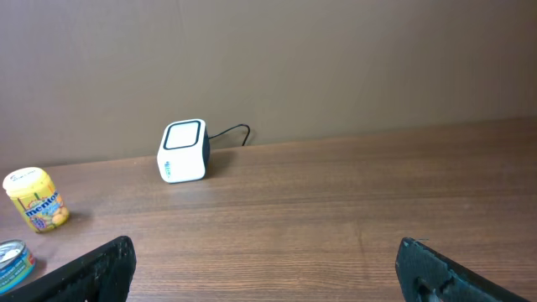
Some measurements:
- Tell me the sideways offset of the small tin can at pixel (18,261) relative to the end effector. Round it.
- Left: 32 centimetres
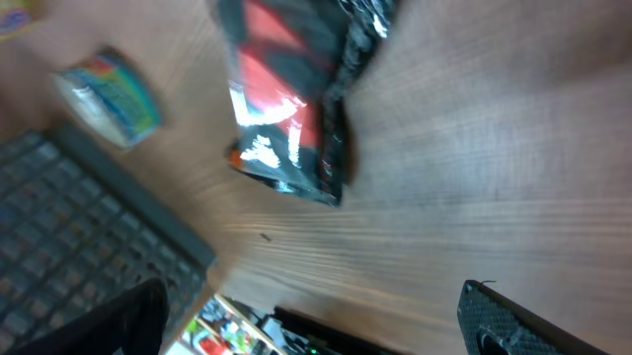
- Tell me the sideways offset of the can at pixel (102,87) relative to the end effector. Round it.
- Left: 15 centimetres
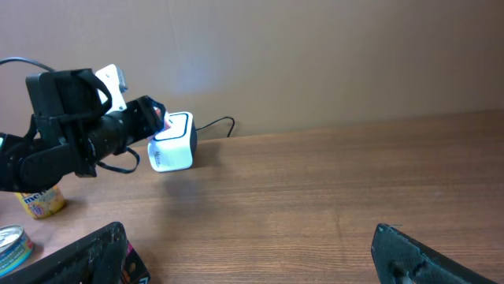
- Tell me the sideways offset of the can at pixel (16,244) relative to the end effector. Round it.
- Left: 33 centimetres
